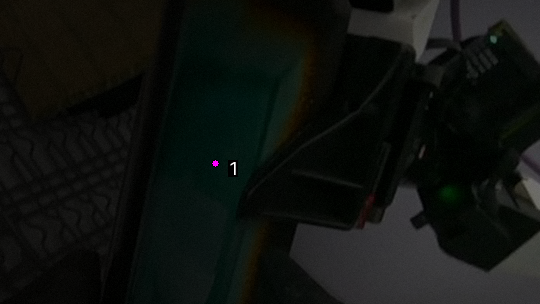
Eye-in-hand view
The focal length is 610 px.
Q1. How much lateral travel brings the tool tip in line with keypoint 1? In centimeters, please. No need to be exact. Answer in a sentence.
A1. To be in line with keypoint 1, the fingertips should slide 1 cm right.

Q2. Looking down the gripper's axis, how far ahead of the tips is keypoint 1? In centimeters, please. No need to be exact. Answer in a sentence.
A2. The approach-axis offset between the TCP and keypoint 1 is 7 cm.

